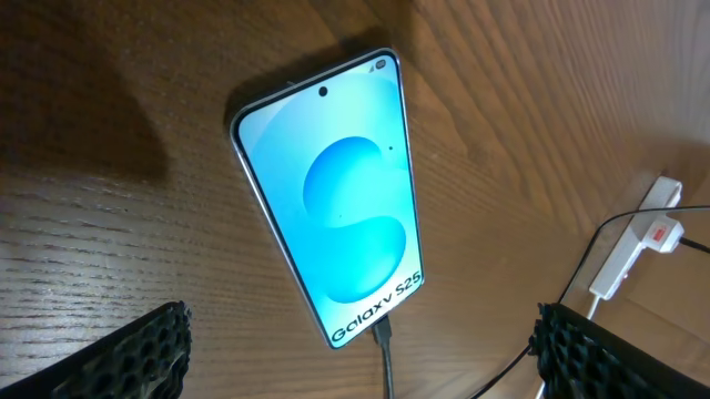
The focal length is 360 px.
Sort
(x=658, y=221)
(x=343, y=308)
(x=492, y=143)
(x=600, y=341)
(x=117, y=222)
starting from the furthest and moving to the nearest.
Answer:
1. (x=658, y=221)
2. (x=492, y=143)
3. (x=343, y=308)
4. (x=117, y=222)
5. (x=600, y=341)

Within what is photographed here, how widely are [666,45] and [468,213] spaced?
0.28 m

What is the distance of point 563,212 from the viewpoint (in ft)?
1.15

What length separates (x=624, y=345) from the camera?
7.0 cm

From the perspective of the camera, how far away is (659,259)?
86.4 centimetres

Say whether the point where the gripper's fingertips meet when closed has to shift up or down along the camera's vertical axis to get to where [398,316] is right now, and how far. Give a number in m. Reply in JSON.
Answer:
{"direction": "down", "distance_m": 0.043}

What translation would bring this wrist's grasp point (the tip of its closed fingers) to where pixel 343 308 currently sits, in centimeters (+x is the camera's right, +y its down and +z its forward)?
(-0.6, 2.2, 9.0)

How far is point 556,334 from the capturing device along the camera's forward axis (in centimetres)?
8.2

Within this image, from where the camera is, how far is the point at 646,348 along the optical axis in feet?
2.80

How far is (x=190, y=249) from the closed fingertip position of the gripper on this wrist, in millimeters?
70

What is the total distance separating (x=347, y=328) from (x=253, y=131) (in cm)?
12.4

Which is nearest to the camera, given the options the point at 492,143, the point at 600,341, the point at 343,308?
the point at 600,341

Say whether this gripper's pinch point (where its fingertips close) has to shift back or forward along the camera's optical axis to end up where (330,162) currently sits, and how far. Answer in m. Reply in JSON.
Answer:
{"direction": "forward", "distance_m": 0.046}

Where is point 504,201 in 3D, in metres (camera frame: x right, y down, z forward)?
(0.107, 0.001, 0.262)

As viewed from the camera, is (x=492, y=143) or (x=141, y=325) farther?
(x=492, y=143)

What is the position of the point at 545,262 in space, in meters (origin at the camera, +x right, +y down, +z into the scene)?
(0.198, 0.066, 0.379)

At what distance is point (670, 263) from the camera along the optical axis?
85.1 centimetres

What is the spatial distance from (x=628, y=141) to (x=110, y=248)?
18.28 inches

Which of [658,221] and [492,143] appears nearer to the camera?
[492,143]

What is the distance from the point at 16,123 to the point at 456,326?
0.30m

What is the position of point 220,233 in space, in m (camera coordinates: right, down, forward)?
(-0.051, 0.012, 0.134)

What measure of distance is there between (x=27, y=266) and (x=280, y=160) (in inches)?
3.10

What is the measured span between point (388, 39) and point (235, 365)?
0.522ft

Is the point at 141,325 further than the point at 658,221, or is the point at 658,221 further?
the point at 658,221

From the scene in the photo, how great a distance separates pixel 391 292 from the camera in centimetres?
20.4

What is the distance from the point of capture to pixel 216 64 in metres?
0.11

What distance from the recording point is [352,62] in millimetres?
129
